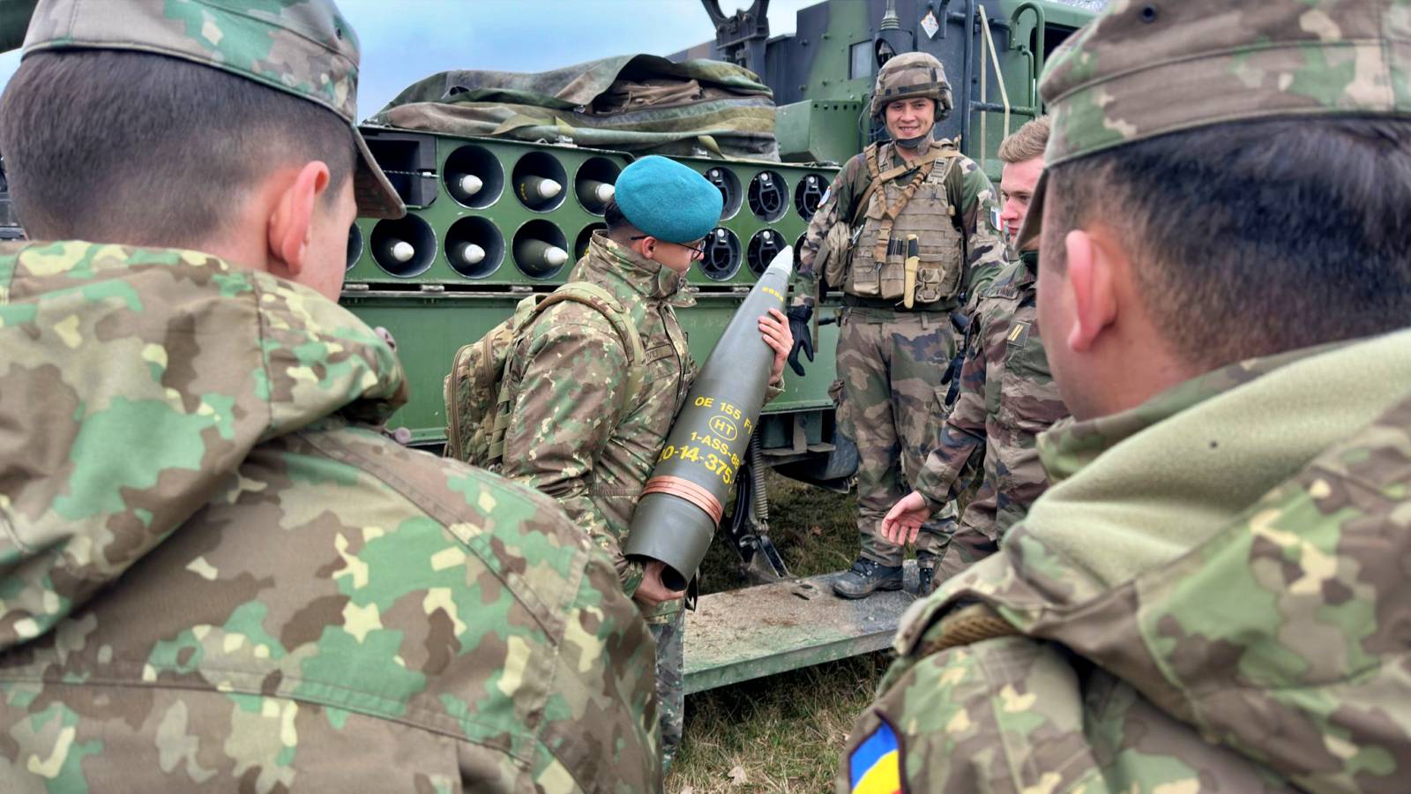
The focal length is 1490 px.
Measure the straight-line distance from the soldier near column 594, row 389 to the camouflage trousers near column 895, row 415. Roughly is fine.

1.9 m

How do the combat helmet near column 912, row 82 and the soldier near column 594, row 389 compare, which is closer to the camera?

The soldier

